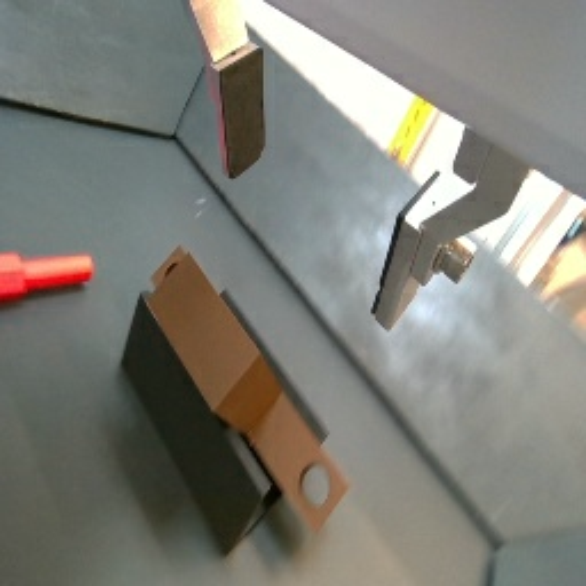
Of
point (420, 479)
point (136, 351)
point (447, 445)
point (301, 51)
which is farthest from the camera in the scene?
point (301, 51)

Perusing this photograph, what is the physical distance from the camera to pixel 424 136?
52.8 centimetres

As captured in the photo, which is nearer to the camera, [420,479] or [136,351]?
[136,351]

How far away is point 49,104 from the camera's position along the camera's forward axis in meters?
0.388

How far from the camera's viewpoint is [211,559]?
0.648 ft

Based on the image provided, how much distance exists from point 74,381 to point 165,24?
1.448 ft

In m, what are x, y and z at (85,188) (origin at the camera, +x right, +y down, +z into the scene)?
(-0.195, -0.078, 0.347)

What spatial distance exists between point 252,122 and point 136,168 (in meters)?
0.322

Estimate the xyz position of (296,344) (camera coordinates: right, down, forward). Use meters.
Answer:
(0.011, 0.038, 0.372)

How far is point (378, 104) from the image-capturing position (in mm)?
569

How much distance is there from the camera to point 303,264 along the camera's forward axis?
445 mm

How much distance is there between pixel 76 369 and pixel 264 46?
19.79 inches

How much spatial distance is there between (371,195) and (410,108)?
5.67 inches

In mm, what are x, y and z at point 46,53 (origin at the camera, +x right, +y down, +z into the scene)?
(-260, -197, 385)

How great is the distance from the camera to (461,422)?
0.370 meters

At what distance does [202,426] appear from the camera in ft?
0.662

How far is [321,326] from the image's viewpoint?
1.382 ft

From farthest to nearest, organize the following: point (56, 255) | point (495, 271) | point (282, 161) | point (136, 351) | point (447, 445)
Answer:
point (282, 161), point (495, 271), point (447, 445), point (56, 255), point (136, 351)

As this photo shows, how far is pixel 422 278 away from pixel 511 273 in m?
0.385

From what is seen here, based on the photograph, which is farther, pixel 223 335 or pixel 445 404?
pixel 445 404

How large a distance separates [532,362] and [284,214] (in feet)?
1.023

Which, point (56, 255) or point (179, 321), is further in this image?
point (56, 255)

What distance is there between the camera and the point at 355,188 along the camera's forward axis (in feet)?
1.555
